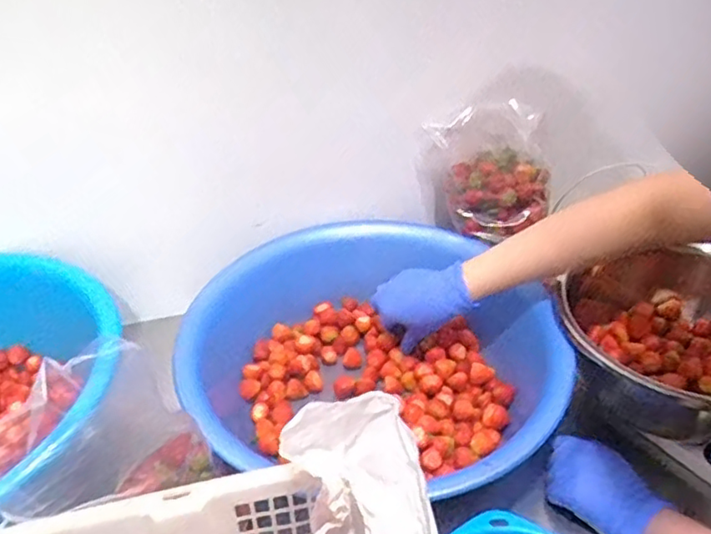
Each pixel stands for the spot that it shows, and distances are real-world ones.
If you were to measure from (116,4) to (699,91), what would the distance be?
0.931 metres

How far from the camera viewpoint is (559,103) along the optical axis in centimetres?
71.6

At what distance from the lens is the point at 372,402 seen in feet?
1.452

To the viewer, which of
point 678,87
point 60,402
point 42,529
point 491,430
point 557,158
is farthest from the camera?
point 557,158

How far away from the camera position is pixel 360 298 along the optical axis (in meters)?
0.833

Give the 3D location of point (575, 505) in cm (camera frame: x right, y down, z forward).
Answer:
(21.1, 22.9, 59.6)

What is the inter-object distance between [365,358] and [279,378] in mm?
114

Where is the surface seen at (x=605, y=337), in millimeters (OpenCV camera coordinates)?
(302, 85, 750)

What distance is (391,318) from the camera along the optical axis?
29.18 inches

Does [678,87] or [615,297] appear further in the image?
[615,297]

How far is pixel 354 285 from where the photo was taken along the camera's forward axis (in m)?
0.833

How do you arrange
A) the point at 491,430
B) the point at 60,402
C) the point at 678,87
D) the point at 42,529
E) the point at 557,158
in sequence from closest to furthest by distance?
the point at 42,529 < the point at 678,87 < the point at 491,430 < the point at 60,402 < the point at 557,158

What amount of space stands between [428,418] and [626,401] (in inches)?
8.31

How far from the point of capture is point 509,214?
0.779m

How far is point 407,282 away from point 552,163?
10.36 inches

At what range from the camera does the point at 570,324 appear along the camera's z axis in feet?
2.117

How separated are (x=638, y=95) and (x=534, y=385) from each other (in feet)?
1.035

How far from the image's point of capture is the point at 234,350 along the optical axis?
72.9 centimetres

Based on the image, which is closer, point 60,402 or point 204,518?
point 204,518

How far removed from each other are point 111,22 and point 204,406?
0.790 meters

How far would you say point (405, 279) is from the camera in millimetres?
728

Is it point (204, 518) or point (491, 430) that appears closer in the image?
point (204, 518)

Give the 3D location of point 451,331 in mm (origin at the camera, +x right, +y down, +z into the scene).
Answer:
(116, 78, 747)
